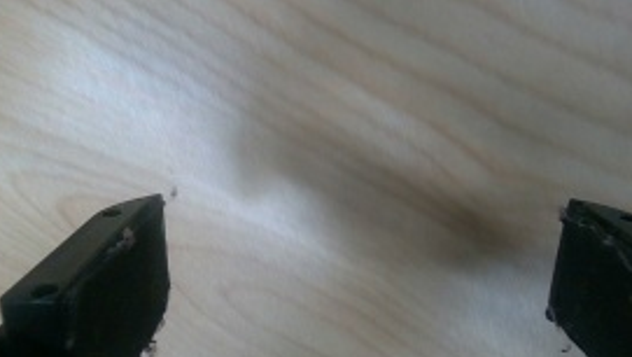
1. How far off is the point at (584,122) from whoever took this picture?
~11.6 cm
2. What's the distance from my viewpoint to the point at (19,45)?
~12.7 cm
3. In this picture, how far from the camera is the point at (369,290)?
~13.4 cm
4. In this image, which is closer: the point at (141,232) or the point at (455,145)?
the point at (141,232)
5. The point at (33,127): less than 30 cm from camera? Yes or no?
yes
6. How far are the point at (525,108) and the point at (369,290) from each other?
~5.9 cm
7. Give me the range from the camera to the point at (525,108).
~11.7 cm
